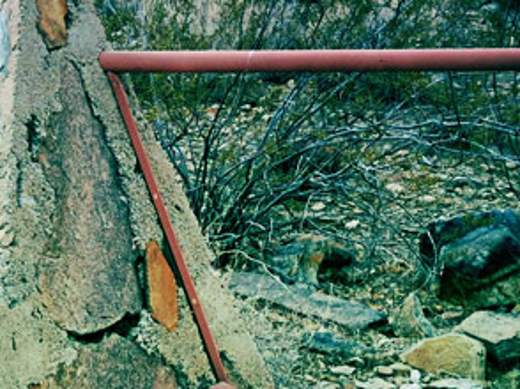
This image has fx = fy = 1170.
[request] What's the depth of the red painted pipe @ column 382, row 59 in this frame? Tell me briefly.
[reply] Its depth is about 1.72m.
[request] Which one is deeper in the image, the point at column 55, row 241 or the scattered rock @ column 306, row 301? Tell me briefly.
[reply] the scattered rock @ column 306, row 301
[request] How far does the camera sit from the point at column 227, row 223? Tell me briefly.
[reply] The depth is 2.95m.
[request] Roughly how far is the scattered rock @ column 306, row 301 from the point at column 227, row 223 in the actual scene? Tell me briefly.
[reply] 0.33m or so.
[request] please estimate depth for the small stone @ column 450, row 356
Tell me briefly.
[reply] 2.45m.
